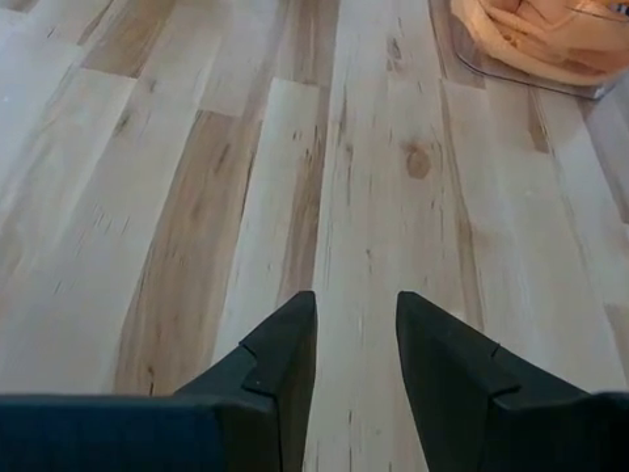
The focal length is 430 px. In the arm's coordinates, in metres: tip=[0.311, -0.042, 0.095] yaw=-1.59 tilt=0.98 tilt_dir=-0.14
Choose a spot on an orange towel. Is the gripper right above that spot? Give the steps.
Orange towel: pixel (571, 41)
Going straight down, the gripper lands at: (304, 412)
Offset right in the image: about 0.205 m
Offset up in the image: about 0.283 m
Image right, in the arm's axes = (cos(yaw), sin(yaw)) = (cos(-1.59), sin(-1.59)) = (-0.019, -1.000)
Image up, in the arm's axes = (-sin(yaw), cos(yaw)) = (1.000, -0.019)
Move = offset right * image right + offset up * image up = 0.205 * (-0.019, -1.000) + 0.283 * (1.000, -0.019) = (0.279, -0.210) m
Target = tip + move = (0.311, -0.042) + (0.279, -0.210) = (0.590, -0.252) m
Distance to move = sqrt(0.279^2 + (-0.210)^2) = 0.349 m
Lined up (within 0.02 m)? 0.349 >= 0.02, so no
